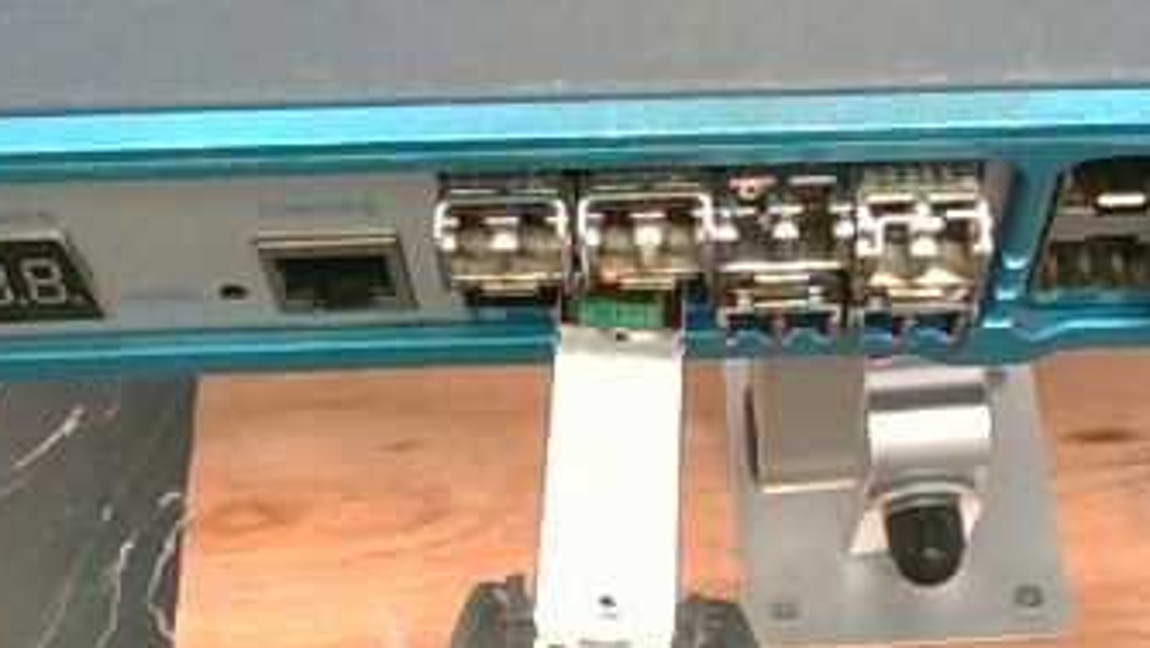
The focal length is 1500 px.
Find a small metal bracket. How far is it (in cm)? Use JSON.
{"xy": [855, 436], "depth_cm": 40.1}
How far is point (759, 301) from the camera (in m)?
0.163
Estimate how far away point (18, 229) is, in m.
0.160
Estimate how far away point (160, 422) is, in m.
0.487
